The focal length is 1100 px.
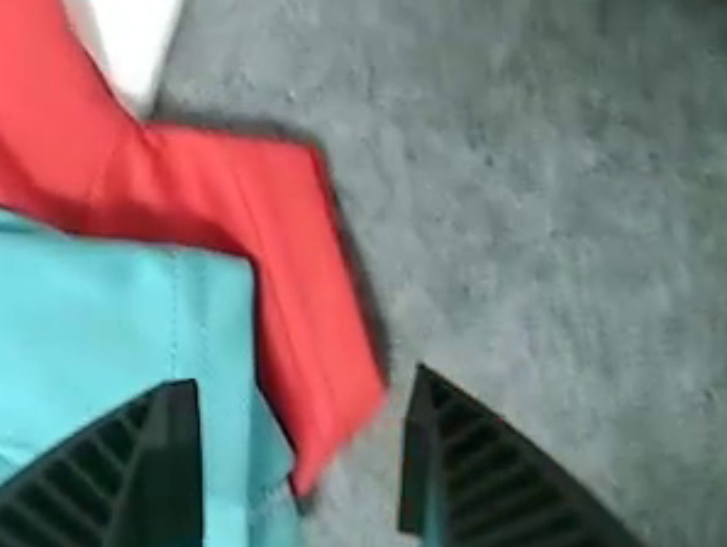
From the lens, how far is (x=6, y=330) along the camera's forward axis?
0.221 m

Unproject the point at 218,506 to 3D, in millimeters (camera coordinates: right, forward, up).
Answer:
(-30, 225, -47)

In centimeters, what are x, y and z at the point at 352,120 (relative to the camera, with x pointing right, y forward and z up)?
(-0.2, 24.9, 3.5)

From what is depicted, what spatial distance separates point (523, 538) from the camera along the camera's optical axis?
10.3cm

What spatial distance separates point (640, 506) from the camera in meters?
0.251

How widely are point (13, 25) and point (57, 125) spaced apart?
0.023 metres

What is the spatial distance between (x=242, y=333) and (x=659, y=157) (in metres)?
0.098

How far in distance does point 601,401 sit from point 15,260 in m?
0.130

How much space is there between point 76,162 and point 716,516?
6.21 inches

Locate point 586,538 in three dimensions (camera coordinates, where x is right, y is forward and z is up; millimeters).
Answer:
(20, 102, -24)

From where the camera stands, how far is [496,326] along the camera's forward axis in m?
0.251

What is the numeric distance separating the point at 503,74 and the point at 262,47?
55 millimetres

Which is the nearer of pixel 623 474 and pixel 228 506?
pixel 228 506

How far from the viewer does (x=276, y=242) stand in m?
0.240

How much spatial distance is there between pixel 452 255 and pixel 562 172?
3.0 cm

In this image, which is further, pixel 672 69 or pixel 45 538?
pixel 672 69

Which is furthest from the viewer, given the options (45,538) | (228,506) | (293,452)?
(293,452)

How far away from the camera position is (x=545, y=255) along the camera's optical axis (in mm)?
249

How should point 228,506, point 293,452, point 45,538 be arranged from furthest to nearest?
point 293,452
point 228,506
point 45,538

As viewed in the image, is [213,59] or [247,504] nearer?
[247,504]

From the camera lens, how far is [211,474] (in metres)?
0.225

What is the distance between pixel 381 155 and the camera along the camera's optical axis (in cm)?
24.9

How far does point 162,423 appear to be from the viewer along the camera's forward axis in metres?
0.119
